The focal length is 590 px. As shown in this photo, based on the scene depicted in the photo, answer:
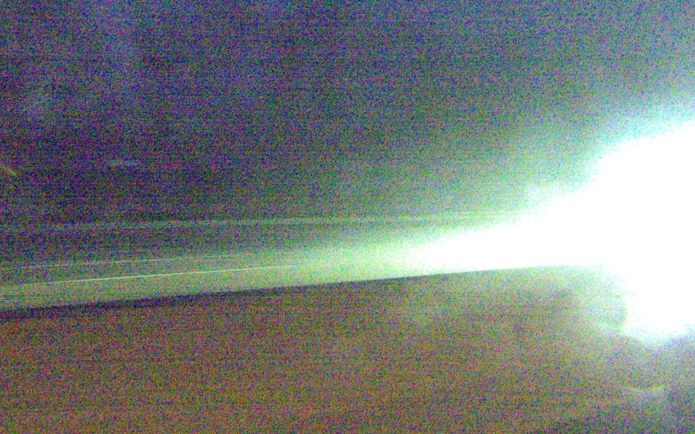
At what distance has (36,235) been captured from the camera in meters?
25.9

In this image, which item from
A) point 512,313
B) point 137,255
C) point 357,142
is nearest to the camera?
point 512,313

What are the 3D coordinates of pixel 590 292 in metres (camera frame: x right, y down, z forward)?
(1.72, 0.51, 4.36)

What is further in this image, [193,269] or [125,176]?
[125,176]

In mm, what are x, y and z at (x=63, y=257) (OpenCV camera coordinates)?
(-8005, 1094, 16428)

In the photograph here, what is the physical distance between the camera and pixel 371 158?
45783 mm

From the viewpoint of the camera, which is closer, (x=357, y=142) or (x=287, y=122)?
(x=287, y=122)

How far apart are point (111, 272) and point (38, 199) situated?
1870 centimetres

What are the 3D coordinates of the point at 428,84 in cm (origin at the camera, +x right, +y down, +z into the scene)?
(651, -1033, 4770)

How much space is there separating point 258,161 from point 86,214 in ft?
42.3

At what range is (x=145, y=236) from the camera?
28506mm

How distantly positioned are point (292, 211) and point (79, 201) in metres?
12.3

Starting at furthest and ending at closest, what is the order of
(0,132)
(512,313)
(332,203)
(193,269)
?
(332,203) > (0,132) > (193,269) > (512,313)

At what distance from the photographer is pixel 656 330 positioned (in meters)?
4.76

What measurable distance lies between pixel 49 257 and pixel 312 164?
2711 centimetres

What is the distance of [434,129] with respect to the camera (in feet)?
153

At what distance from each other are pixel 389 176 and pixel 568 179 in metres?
20.6

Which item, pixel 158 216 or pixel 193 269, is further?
pixel 158 216

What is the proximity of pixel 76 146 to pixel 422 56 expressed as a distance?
28.6 metres

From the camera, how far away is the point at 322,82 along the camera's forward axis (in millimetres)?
40664

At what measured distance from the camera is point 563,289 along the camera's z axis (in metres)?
4.23

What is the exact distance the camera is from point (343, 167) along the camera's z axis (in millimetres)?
43187

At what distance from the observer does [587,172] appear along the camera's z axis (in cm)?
5910
